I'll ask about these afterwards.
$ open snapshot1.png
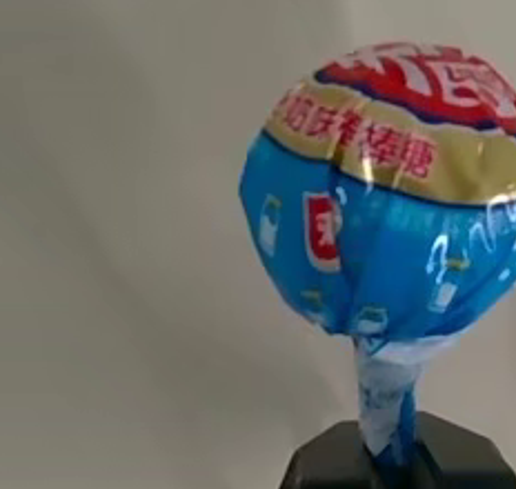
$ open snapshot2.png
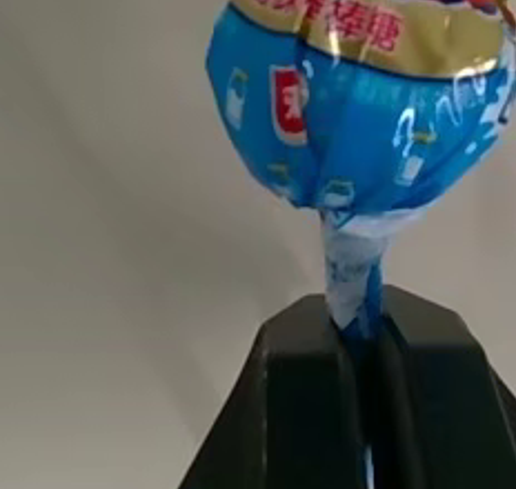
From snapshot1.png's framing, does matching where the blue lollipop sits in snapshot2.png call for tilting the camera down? yes
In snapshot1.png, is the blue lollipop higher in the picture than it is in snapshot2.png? no
